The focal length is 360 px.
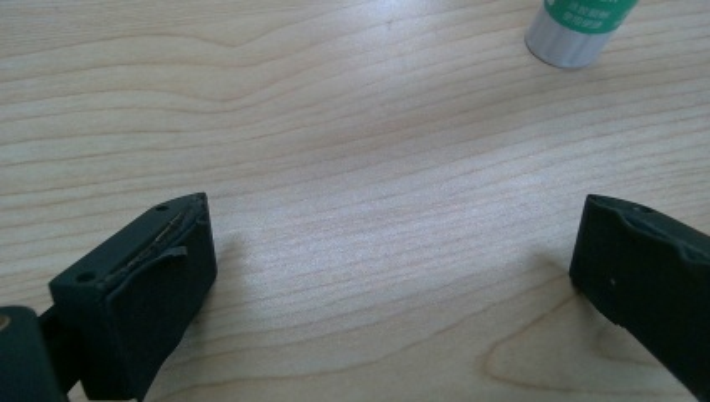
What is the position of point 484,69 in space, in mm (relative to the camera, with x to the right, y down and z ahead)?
(44, -45, 124)

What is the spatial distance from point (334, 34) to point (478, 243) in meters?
0.090

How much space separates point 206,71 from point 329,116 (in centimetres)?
4.7

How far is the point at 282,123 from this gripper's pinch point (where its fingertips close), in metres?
0.043

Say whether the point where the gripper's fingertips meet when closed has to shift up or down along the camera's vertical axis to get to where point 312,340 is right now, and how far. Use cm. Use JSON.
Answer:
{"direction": "down", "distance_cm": 3.2}

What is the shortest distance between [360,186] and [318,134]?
0.022 m

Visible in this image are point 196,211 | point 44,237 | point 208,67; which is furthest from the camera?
point 208,67

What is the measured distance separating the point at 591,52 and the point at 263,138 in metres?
0.110

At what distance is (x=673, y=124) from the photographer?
114 mm

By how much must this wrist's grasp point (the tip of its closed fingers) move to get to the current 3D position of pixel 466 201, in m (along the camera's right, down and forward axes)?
(0.022, -0.002, -0.008)

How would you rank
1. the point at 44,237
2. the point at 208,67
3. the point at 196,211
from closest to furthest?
1. the point at 196,211
2. the point at 44,237
3. the point at 208,67

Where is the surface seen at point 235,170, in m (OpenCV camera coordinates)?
(-0.036, -0.009, 0.109)

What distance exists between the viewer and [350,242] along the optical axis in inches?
3.92

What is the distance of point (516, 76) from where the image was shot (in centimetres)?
12.3

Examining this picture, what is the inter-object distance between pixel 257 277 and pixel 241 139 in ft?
0.145

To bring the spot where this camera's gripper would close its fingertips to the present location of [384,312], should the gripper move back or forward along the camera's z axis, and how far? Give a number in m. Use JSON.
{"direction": "back", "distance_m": 0.020}

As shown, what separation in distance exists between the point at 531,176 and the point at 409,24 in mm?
72

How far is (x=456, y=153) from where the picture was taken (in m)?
0.111

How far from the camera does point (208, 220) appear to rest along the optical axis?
82mm

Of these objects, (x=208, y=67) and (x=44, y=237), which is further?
(x=208, y=67)

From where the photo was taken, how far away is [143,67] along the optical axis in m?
0.126

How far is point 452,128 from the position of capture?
0.375 feet

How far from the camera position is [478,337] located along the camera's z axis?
0.089 m

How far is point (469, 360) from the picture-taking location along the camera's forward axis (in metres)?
0.087

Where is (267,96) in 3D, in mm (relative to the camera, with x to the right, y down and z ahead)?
(-29, -35, 120)

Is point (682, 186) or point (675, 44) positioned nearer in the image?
point (682, 186)
